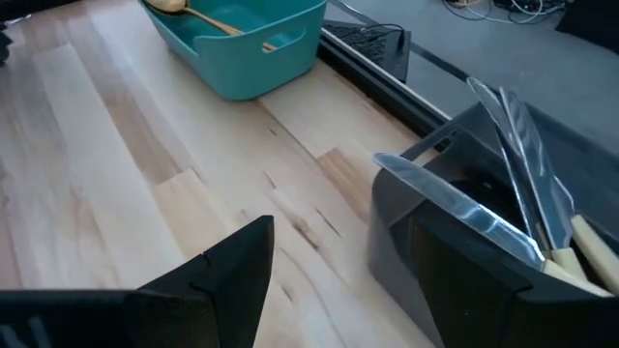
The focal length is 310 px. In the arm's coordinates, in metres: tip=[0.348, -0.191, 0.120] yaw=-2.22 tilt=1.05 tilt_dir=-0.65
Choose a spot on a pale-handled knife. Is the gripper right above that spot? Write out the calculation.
Pale-handled knife: at (435, 188)
Where the gripper would land: (332, 322)
Offset right in the picture: about 0.054 m
Offset up in the picture: about 0.048 m
Picture right, in the arm's axes = (cos(yaw), sin(yaw)) = (cos(-2.22), sin(-2.22)) = (-0.605, -0.797)
Picture up, in the arm's axes = (-sin(yaw), cos(yaw)) = (0.797, -0.605)
Move = offset right * picture right + offset up * picture up = 0.054 * (-0.605, -0.797) + 0.048 * (0.797, -0.605) = (0.006, -0.072) m
Goal = tip + move = (0.348, -0.191) + (0.006, -0.072) = (0.354, -0.263) m
Distance to move = sqrt(0.006^2 + (-0.072)^2) = 0.072 m
Lined up (within 0.02 m)? 0.072 >= 0.02, so no
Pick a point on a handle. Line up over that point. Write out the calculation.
Handle: at (603, 259)
Where the gripper would land: (332, 322)
Offset right in the picture: about 0.158 m
Offset up in the picture: about 0.023 m
Picture right, in the arm's axes = (cos(yaw), sin(yaw)) = (cos(-2.22), sin(-2.22)) = (-0.605, -0.797)
Picture up, in the arm's axes = (-sin(yaw), cos(yaw)) = (0.797, -0.605)
Move = offset right * picture right + offset up * picture up = 0.158 * (-0.605, -0.797) + 0.023 * (0.797, -0.605) = (-0.077, -0.140) m
Goal = tip + move = (0.348, -0.191) + (-0.077, -0.140) = (0.271, -0.331) m
Distance to move = sqrt((-0.077)^2 + (-0.140)^2) = 0.160 m
Already lined up (within 0.02 m)? 0.160 >= 0.02, so no
